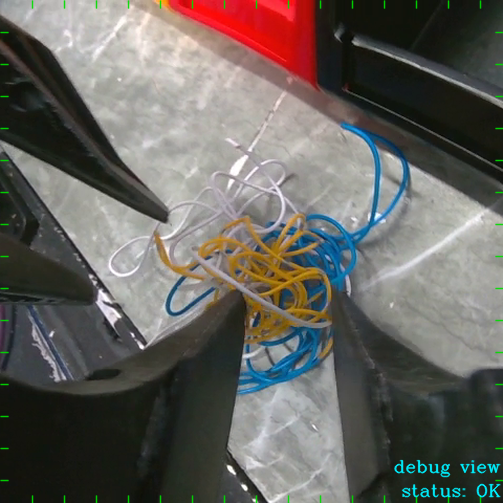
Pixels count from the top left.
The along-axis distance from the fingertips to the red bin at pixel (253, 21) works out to 11.1 cm.
